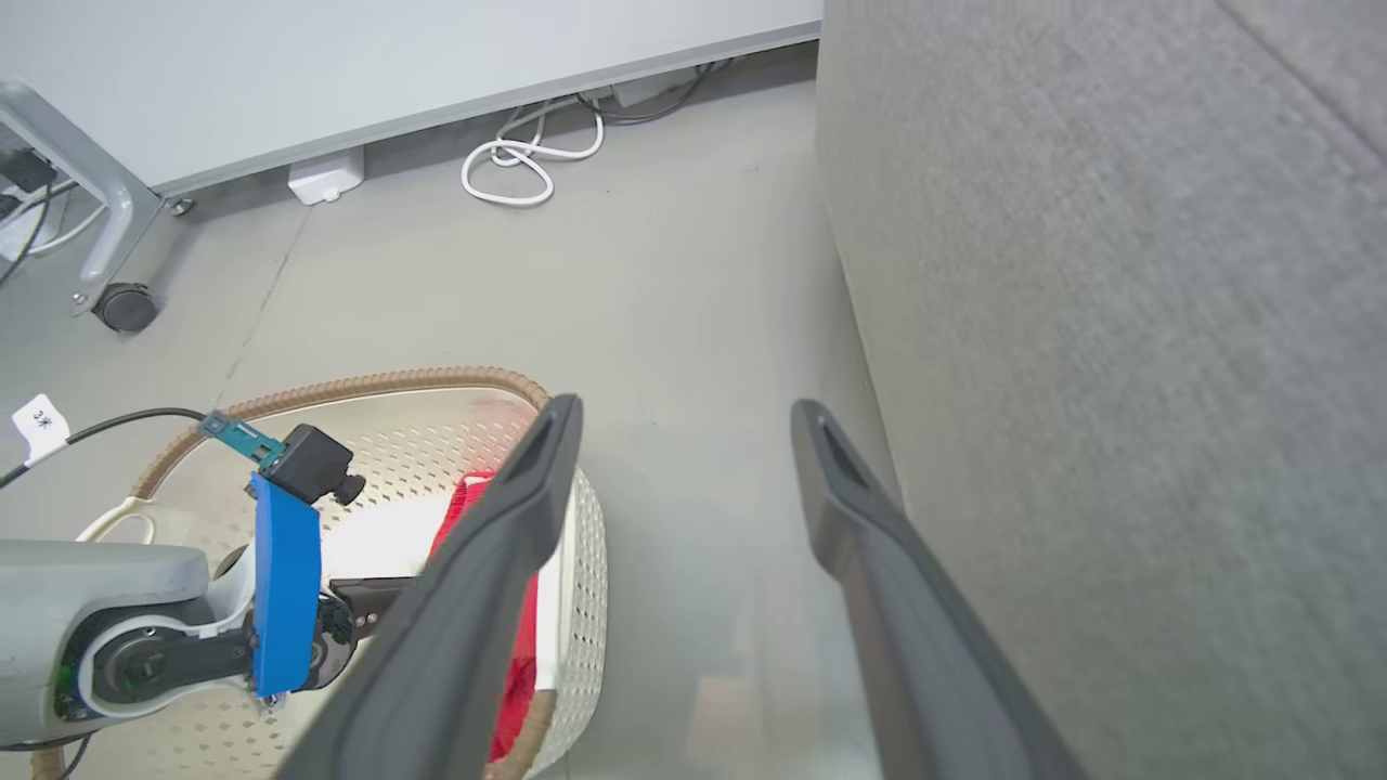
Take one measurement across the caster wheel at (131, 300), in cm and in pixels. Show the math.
Physical size ~ 6.5 cm
Opposite edges: (112, 330), (142, 285)
Size in the image = sqrt((142 - 112)**2 + (330 - 285)**2) = 54 px
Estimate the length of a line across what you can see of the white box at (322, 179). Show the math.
Physical size ~ 9.6 cm
Opposite edges: (290, 188), (363, 169)
Size in the image = sqrt((363 - 290)**2 + (188 - 169)**2) = 75 px
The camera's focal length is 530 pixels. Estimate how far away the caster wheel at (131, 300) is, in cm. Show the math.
Distance from the camera = focal length * physical size / size in the image = 530 * 6.5 / 54 = 63.8 cm
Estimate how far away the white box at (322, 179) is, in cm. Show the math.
Distance from the camera = focal length * physical size / size in the image = 530 * 9.6 / 75 = 67.8 cm
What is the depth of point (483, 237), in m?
0.605
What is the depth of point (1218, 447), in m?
0.089
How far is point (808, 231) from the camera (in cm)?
52.8
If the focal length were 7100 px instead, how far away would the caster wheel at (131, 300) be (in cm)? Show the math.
Distance from the camera = focal length * physical size / size in the image = 7100 * 6.5 / 54 = 854.6 cm
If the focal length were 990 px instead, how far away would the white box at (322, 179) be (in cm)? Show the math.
Distance from the camera = focal length * physical size / size in the image = 990 * 9.6 / 75 = 126.7 cm
